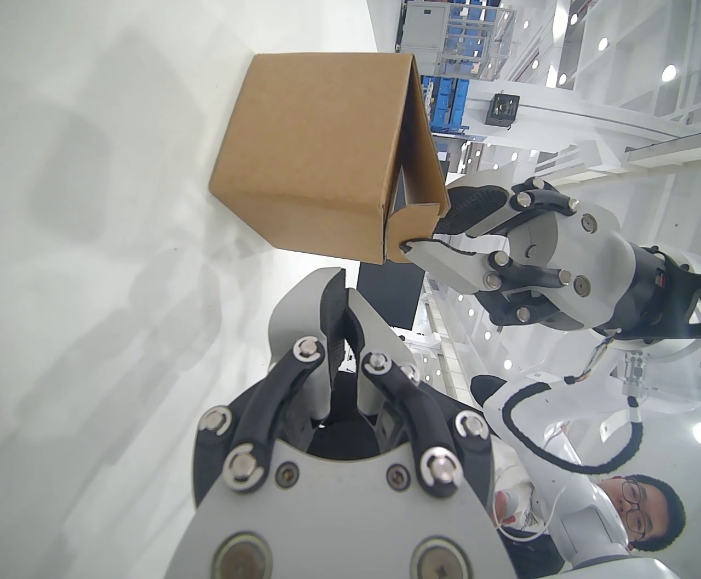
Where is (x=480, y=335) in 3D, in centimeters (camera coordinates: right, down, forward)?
(366.3, 110.9, 686.6)

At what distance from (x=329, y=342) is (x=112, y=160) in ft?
0.299

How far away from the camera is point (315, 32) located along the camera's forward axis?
0.193m

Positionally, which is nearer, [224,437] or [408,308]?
[224,437]

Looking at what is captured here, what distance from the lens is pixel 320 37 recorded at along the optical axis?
20.4 centimetres

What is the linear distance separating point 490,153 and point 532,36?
2505 millimetres

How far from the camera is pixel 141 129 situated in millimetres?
83

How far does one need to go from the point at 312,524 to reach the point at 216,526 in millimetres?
20

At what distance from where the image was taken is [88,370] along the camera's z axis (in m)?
0.079

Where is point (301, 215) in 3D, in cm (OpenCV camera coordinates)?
(-1.9, -3.7, 12.3)

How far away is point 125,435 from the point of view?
3.73 inches

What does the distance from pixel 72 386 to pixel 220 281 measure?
7.6cm

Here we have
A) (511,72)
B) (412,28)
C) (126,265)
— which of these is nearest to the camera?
(126,265)

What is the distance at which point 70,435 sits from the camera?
75mm

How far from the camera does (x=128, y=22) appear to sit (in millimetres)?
70

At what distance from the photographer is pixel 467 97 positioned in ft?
20.001

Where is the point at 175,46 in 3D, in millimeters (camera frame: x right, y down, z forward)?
(-61, -90, 88)

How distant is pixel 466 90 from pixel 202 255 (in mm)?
8143

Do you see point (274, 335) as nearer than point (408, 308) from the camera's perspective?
Yes

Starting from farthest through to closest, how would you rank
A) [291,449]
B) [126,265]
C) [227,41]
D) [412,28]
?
[412,28]
[227,41]
[126,265]
[291,449]

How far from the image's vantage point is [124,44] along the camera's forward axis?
70 millimetres

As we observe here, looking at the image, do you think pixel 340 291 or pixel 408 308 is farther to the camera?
pixel 408 308
